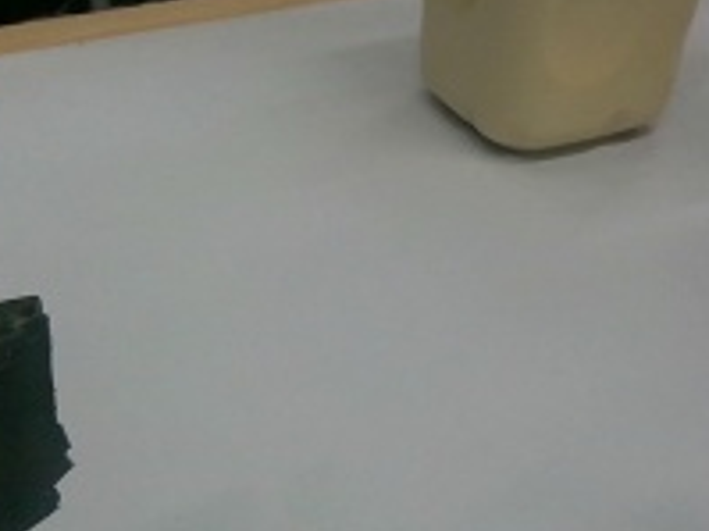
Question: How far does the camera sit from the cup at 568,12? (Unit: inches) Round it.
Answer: 10 in

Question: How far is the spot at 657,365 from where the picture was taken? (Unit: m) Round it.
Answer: 0.21 m

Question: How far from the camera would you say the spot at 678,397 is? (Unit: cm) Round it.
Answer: 20 cm

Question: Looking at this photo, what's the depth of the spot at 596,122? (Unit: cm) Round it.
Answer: 29 cm

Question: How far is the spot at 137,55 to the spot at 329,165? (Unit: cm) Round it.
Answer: 14 cm

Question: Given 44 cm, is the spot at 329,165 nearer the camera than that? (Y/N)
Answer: Y

